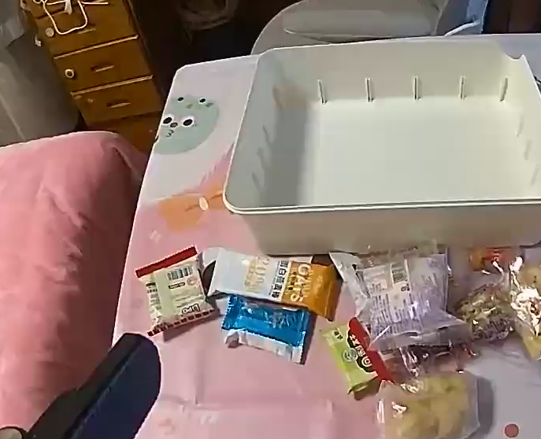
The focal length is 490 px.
* **the white bin at <400, 212> compared to the red-edged white packet at <176, 295>, nearer:** The white bin.
* **the point at <470, 2> compared to the blue foil packet at <266, 326>, nearer:** The blue foil packet at <266, 326>.
* **the point at <303, 153> compared to the orange-and-white oat bar at <282, 283>, nearer:** The orange-and-white oat bar at <282, 283>.
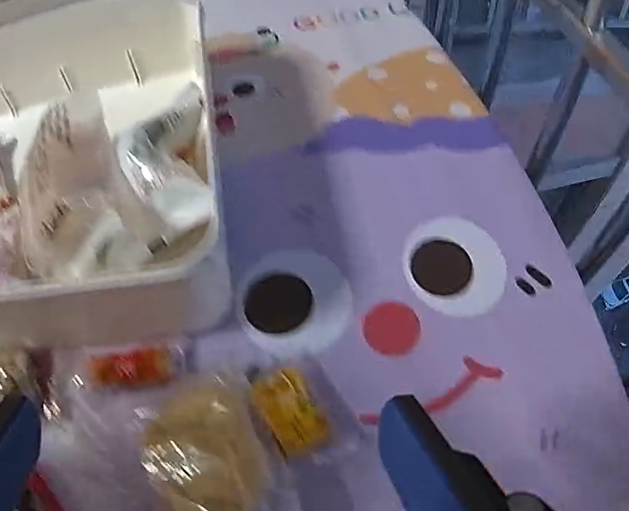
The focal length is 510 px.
* **the point at <606, 231> compared to the table at <415, 189>, nearer:** The table at <415, 189>.
* **the point at <179, 168> compared to the point at <300, 107>, nearer:** The point at <179, 168>.
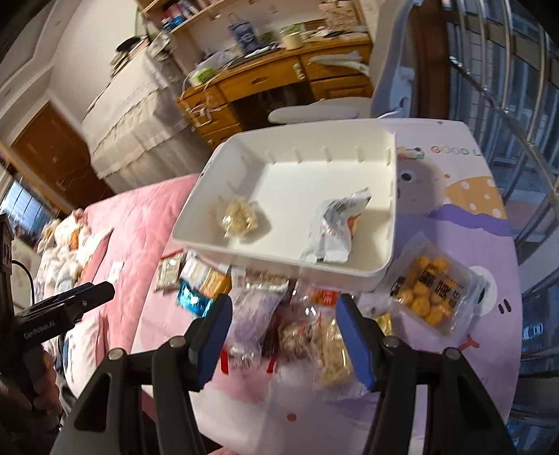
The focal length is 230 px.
* **the point at <180, 309> compared to the silver packet at <334, 226>, nearer:** The silver packet at <334, 226>.
* **the point at <455, 323> compared to the wooden desk at <268, 76>, nearer:** The point at <455, 323>.
